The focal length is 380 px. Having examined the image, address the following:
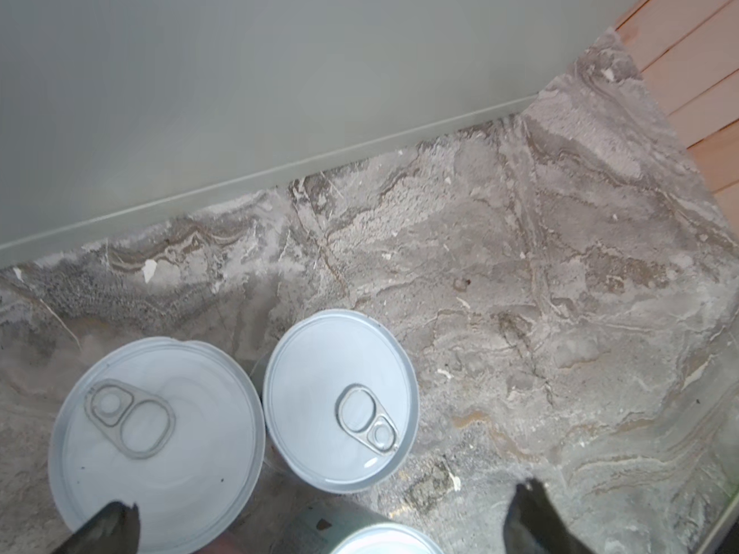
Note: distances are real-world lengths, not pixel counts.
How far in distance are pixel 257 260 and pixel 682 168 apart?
0.526 meters

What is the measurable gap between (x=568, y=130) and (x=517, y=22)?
0.729 ft

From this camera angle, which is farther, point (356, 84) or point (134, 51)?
point (356, 84)

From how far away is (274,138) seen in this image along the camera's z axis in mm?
207

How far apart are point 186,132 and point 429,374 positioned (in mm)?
200

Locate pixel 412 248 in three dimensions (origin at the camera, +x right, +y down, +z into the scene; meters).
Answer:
(0.029, -0.019, 0.292)

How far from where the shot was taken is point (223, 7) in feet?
0.408

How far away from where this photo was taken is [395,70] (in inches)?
8.48

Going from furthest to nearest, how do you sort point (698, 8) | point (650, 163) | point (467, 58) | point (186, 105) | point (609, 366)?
1. point (698, 8)
2. point (650, 163)
3. point (609, 366)
4. point (467, 58)
5. point (186, 105)

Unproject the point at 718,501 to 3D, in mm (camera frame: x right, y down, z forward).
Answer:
(289, 177, 354)

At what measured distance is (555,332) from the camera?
331 mm

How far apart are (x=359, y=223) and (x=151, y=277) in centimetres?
14.2

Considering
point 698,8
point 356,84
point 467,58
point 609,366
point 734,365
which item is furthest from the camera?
point 698,8

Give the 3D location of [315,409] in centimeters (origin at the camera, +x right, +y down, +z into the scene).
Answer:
(-2.5, 5.4, 16.2)

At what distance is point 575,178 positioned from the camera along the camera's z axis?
0.412m

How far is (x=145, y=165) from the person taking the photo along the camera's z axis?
16.7 centimetres

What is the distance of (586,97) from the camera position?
1.542 feet

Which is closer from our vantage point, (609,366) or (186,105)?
(186,105)

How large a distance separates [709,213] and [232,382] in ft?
1.905

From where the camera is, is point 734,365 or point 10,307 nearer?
point 10,307

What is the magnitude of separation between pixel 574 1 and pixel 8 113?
303mm

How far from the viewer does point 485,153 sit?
0.363 meters

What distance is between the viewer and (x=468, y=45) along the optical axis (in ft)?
0.779
